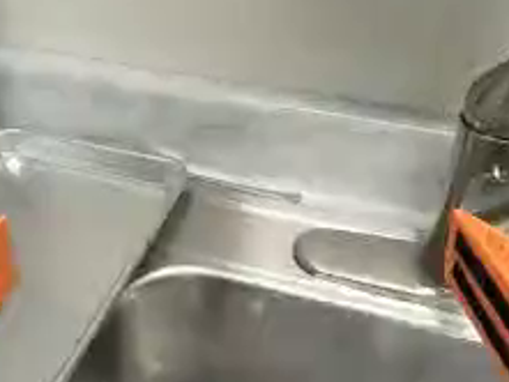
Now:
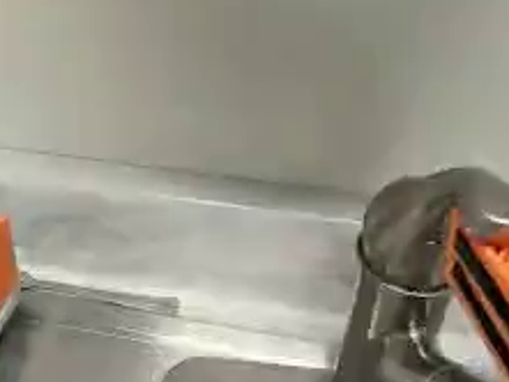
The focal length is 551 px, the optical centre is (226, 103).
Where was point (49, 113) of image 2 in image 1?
[218, 44]
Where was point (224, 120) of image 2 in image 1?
[351, 51]
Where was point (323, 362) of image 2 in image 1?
[416, 239]
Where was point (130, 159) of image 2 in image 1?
[273, 82]
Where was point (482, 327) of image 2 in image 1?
on the gripper
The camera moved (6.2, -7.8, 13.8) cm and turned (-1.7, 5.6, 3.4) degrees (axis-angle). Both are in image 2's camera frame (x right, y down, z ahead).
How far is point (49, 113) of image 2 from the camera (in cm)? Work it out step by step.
In image 1: (218, 44)
Lens distortion: small
Corrected for the turn = (218, 44) rotated by (1.7, -5.6, -3.4) degrees = (160, 29)
Disparity in x = 160 - 49 = 111 px
Pixels from centre = 160 - 226 = -66 px
Depth = (focal length × move right - pixels from centre × move ahead) / disparity = (551 × 6.2 - (-66) × 13.8) / 111 = (3416.2 - (-910.8)) / 111 = 4327 / 111 = 39.0 cm
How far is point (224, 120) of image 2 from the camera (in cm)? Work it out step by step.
In image 1: (351, 51)
Lens distortion: small
Corrected for the turn = (351, 51) rotated by (1.7, -5.6, -3.4) degrees = (292, 30)
Disparity in y = 30 - 120 = -90 px
Pixels from centre = 30 - 103 = -73 px
Depth = (focal length × move down - pixels from centre × move ahead) / disparity = (551 × (-7.8) - (-73) × 13.8) / (-90) = (-4297.8 - (-1007.4)) / (-90) = -3290.4 / (-90) = 36.6 cm
